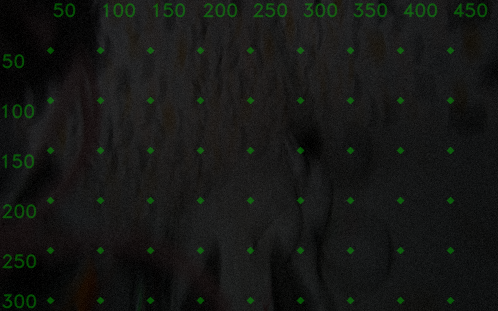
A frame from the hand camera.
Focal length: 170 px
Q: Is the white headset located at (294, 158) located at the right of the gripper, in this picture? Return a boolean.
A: true
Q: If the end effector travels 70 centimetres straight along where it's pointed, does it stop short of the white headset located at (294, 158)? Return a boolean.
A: false
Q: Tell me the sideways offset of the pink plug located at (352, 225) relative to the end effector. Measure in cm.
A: right: 20.5
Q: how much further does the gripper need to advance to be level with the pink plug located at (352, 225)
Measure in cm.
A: 17.3
